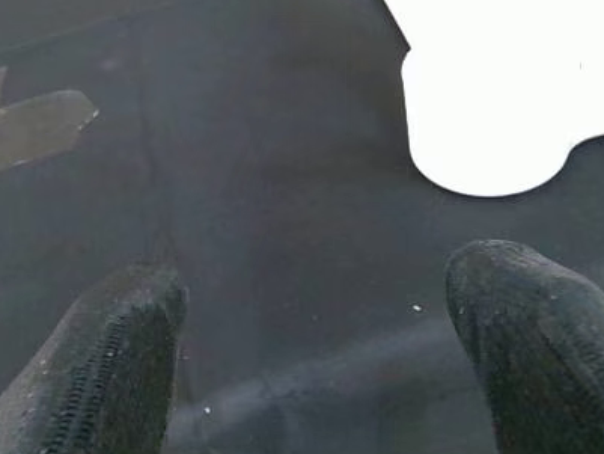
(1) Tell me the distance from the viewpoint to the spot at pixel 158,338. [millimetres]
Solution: 84 mm
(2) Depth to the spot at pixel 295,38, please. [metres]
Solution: 0.358 m
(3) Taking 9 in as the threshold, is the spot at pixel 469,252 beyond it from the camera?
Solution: no
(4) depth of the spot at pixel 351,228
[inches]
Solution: 9.9 in
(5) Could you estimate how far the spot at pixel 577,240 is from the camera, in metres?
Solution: 0.228 m
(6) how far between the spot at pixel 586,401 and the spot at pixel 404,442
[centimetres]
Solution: 17.3 cm
